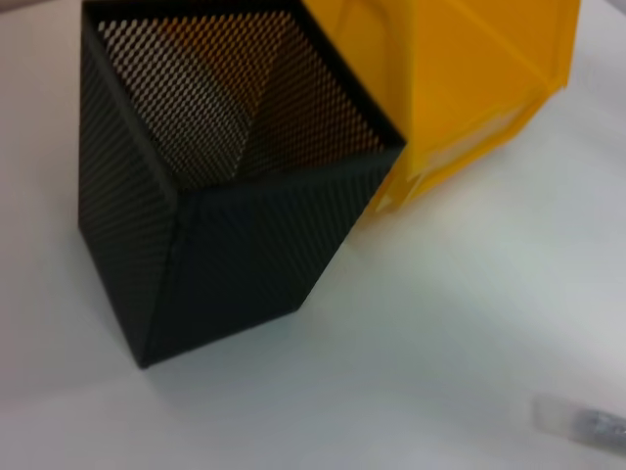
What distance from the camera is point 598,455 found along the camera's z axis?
26.3cm

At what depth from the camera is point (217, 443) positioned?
216mm

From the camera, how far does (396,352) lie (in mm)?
261

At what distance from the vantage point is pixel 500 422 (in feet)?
0.84

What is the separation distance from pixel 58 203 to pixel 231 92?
90mm

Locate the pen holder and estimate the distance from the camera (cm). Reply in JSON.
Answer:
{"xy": [215, 225], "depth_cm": 15.8}

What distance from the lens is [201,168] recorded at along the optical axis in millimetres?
254

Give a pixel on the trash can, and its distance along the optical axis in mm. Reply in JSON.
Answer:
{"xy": [460, 89], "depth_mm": 330}

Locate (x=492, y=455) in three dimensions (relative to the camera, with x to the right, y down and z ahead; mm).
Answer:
(76, 90, 247)

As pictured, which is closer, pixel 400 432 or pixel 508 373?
pixel 400 432

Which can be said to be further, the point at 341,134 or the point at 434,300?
the point at 434,300

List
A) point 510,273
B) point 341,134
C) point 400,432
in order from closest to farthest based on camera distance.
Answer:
point 341,134, point 400,432, point 510,273

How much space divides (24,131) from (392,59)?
0.16 meters

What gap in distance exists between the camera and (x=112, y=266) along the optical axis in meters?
0.21

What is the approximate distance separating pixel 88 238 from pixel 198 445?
3.61 inches

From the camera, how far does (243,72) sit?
0.720 feet

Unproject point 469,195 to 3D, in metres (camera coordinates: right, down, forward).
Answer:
(0.091, -0.024, 0.335)

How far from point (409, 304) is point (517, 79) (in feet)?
0.46

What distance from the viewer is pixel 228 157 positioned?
0.26 m
